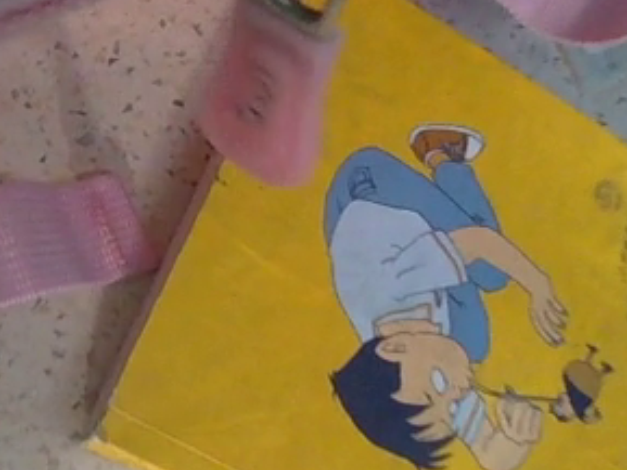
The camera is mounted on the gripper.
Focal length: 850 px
(1) Is the separation between the point at (406, 70) and the camera under 15 inches? Answer yes or no.
Solution: Yes
(2) what is distance of the point at (482, 128) to the camera
Solution: Roughly 9.4 inches
(3) Work out how far the point at (456, 317) is from the camera's viewpoint.
Solution: Roughly 8.7 inches
